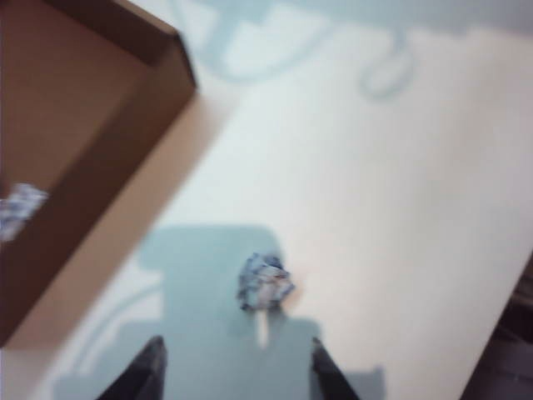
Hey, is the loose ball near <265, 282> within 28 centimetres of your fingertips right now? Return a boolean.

true

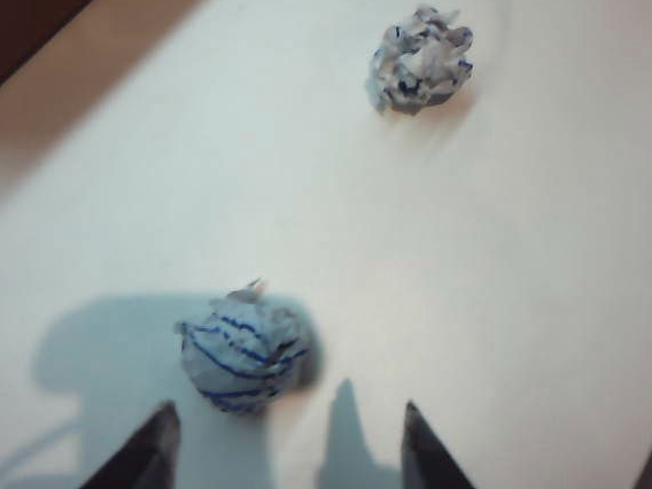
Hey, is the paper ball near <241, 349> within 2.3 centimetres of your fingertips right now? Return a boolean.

false

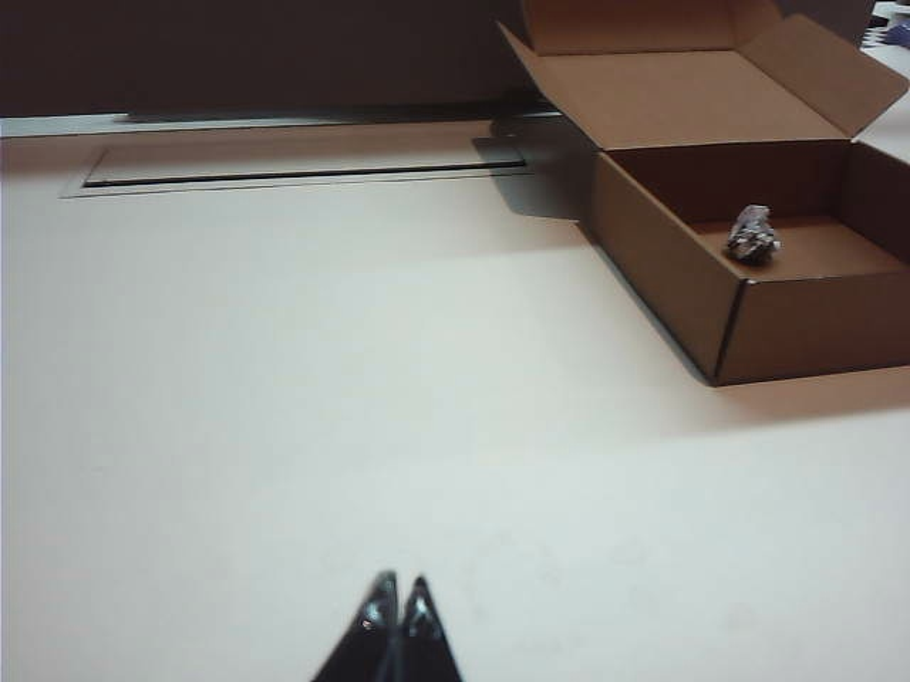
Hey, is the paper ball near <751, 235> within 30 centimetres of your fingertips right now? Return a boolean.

false

